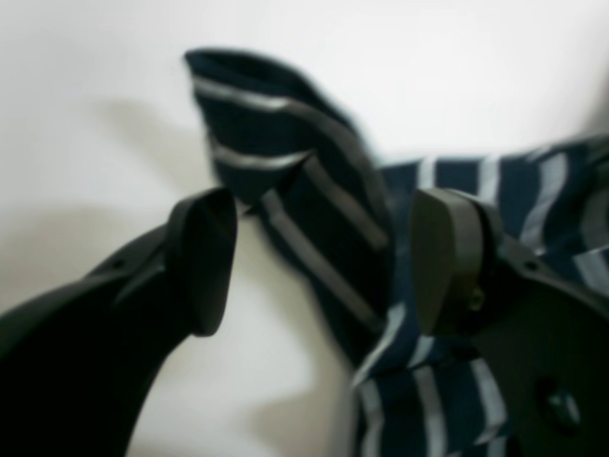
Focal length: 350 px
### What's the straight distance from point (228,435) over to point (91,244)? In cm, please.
roughly 13.4 cm

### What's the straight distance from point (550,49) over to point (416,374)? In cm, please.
roughly 16.3 cm

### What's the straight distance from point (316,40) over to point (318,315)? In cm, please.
roughly 14.1 cm

